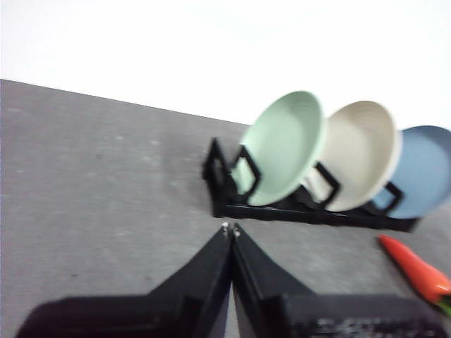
left or right: which way does the carrot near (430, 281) go to reach the green plate near (284, 142)?
A: left
B: right
-> A
Quick question: up or down in the image to get the gripper closer to the carrot?
A: up
B: down
-> B
Direction in the image for moving the carrot to the green plate near (284, 142)? Choose up or down.
A: up
B: down
-> A
